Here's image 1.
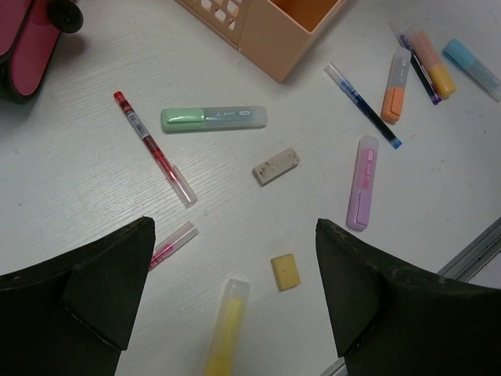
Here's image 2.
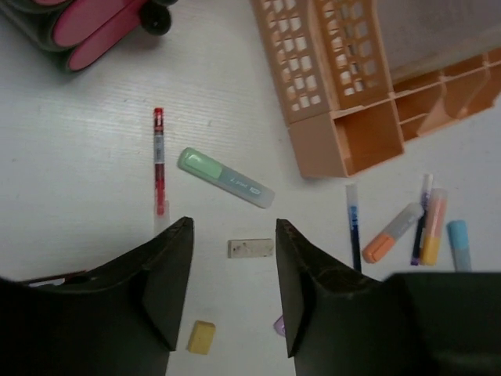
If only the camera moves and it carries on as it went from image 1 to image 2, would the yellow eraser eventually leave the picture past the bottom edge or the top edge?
the bottom edge

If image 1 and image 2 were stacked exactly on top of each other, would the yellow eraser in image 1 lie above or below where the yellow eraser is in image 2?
above

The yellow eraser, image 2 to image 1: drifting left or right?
right

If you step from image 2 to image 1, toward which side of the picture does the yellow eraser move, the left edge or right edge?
right edge

